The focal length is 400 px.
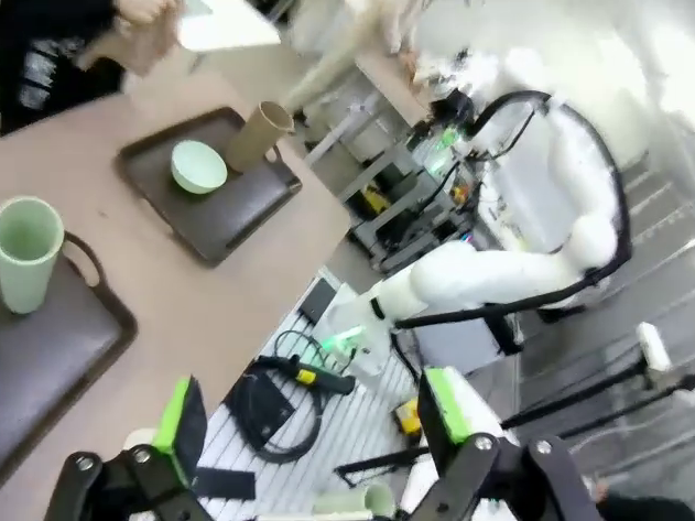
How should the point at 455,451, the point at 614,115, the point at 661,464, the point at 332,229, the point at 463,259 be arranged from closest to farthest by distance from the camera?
1. the point at 455,451
2. the point at 463,259
3. the point at 332,229
4. the point at 661,464
5. the point at 614,115

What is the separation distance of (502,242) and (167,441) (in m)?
2.362

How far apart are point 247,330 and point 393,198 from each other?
7.414 ft

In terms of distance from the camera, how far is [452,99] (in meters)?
0.796

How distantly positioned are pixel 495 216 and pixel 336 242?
1.717 metres

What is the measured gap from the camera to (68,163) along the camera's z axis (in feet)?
1.872

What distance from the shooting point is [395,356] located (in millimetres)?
1168

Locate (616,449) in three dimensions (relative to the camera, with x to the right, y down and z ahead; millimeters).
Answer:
(2060, 1430, 2317)

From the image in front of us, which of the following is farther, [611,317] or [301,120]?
[611,317]

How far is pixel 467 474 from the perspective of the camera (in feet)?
0.278

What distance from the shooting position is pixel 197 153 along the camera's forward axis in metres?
0.733

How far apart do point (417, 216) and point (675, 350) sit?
8.943 ft

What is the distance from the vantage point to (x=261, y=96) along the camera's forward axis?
9.076 ft

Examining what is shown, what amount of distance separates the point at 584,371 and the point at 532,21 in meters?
3.932

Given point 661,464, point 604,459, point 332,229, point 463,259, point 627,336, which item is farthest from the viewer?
point 627,336

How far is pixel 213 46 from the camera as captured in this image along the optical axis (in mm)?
1093

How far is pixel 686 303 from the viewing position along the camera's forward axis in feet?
9.210

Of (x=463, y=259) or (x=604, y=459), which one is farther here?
(x=604, y=459)

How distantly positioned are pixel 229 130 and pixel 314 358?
0.600 metres

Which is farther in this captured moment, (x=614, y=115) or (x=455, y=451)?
(x=614, y=115)

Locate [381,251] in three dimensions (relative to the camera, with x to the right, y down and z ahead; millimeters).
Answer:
(228, -59, 2662)

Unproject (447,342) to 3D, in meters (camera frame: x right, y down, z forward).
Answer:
(0.648, 0.524, 2.492)

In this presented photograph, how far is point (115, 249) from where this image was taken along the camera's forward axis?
0.573 meters
